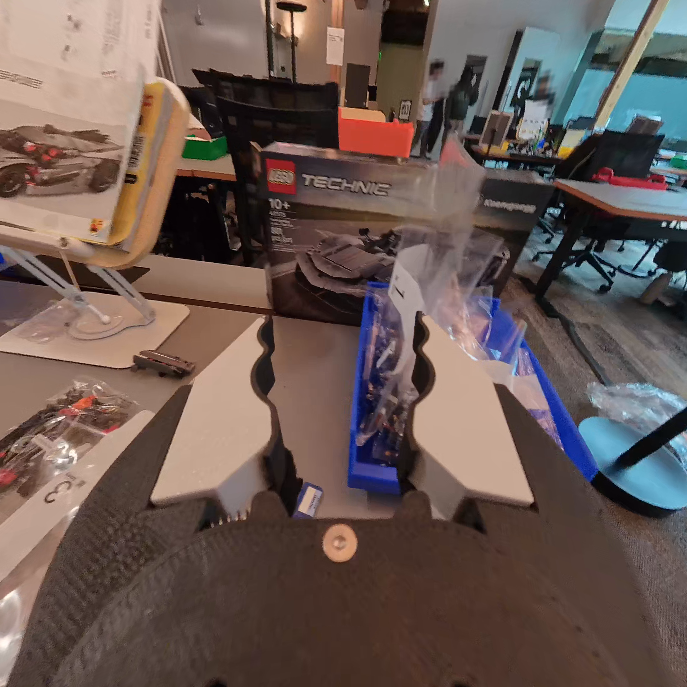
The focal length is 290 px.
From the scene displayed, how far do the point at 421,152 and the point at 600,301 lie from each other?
70.69 inches

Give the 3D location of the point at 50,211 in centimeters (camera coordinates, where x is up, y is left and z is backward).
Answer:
(14.9, 33.0, -32.5)

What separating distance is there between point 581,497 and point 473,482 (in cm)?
2.2

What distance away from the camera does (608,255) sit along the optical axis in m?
2.955

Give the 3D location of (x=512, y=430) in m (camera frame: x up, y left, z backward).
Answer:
(-0.023, -0.044, -0.075)

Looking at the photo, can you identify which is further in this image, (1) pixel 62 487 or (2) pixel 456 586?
(1) pixel 62 487

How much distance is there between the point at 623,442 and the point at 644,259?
2.872m

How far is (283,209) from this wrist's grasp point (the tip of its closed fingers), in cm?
33.8

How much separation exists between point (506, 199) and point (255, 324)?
1.323 ft

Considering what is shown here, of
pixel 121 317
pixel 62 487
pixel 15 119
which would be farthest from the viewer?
pixel 121 317

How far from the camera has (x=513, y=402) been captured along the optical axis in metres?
0.084

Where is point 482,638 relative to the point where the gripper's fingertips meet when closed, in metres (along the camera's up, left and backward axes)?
(-0.056, -0.019, 0.113)

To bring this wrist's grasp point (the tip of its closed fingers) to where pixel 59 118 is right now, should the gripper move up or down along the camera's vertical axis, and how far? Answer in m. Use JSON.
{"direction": "up", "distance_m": 0.244}

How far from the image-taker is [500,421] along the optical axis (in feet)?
0.254

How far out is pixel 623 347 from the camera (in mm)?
1780

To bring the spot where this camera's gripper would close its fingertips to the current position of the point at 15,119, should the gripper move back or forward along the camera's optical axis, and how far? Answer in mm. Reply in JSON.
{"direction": "forward", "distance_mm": 177}

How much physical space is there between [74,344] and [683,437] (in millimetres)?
2012

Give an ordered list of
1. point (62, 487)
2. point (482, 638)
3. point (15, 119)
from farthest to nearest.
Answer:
1. point (15, 119)
2. point (62, 487)
3. point (482, 638)

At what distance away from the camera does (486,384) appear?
0.090 m

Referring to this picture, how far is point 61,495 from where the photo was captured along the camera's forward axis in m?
0.266

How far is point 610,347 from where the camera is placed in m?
1.770

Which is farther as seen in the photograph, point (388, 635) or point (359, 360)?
point (359, 360)

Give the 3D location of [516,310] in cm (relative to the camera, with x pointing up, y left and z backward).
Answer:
(23.0, -122.0, -202.8)

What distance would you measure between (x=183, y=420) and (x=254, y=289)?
0.565 metres

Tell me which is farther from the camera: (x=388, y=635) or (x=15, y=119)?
(x=15, y=119)

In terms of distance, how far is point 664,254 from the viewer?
2041 mm

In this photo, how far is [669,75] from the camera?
415.2 cm
